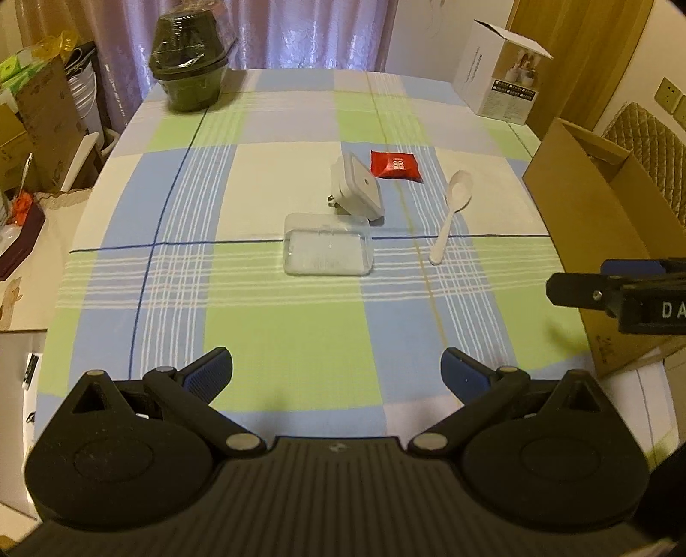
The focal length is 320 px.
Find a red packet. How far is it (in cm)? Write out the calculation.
Pixel: (395, 165)
Endpoints: (370, 163), (418, 168)
Apparent size = sqrt((418 - 370)^2 + (168 - 163)^2) = 48 px
Real size ≈ 6.3 cm
Depth = focal length * real size / apparent size = 320 * 6.3 / 48 = 42.0 cm
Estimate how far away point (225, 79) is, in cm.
52.0
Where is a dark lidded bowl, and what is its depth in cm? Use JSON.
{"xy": [191, 64], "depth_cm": 36.3}
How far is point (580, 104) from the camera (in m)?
0.668
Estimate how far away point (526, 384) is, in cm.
8.3
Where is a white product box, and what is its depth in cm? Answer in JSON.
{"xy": [502, 73], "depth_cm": 46.1}
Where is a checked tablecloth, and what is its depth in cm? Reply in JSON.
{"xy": [275, 326], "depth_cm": 28.0}
